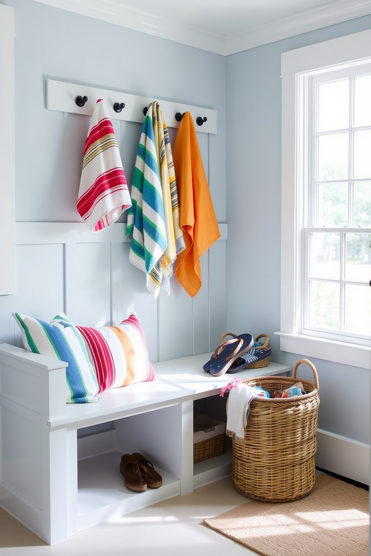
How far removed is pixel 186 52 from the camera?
3.24 meters

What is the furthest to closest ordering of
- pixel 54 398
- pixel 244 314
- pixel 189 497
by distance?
pixel 244 314 > pixel 189 497 > pixel 54 398

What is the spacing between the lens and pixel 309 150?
3.06m

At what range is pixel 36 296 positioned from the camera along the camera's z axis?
2.69 metres

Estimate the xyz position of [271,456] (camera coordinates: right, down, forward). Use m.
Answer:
(0.39, 0.80, 2.56)

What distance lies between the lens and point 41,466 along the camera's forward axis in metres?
2.23

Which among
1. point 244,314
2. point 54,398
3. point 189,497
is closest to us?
point 54,398

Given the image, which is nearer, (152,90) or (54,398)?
(54,398)

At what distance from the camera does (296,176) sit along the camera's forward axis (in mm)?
3064

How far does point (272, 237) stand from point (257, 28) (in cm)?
117

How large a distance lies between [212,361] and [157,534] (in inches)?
37.7

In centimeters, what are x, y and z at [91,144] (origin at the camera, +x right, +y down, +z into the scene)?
(-45, -64, 272)

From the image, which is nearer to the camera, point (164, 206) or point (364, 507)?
point (364, 507)

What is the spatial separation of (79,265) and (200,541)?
54.3 inches

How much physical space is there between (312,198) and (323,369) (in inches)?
35.9

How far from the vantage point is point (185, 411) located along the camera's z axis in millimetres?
2629

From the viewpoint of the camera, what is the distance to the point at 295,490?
2.59m

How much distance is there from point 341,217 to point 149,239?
99 centimetres

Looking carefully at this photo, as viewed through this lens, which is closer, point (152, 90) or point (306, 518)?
point (306, 518)

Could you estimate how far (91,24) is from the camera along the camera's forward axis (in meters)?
2.82

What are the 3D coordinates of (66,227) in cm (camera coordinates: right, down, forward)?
(-58, -24, 275)

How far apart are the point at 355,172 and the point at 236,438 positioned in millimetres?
1429

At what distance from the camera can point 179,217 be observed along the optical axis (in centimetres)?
310
